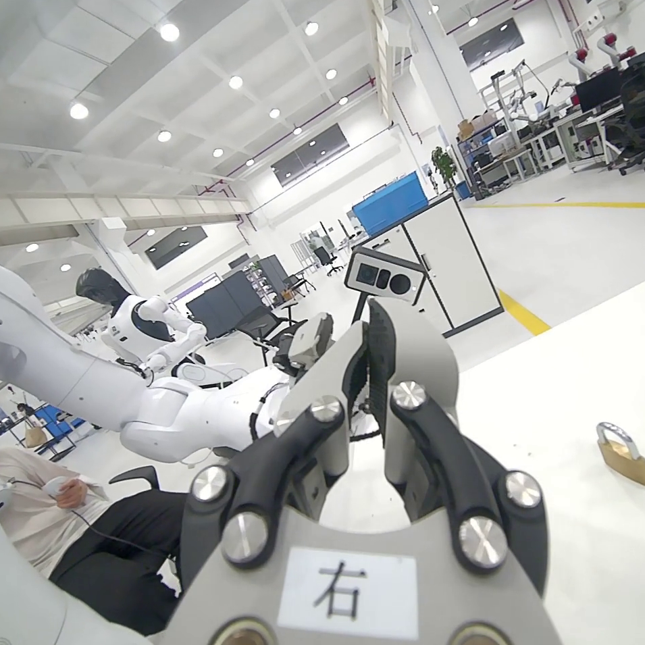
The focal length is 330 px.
The padlock seen at column 623, row 458 has a depth from the camera of eleven inches.
By my estimate, the white label seen at column 371, row 579 is two inches from the camera.
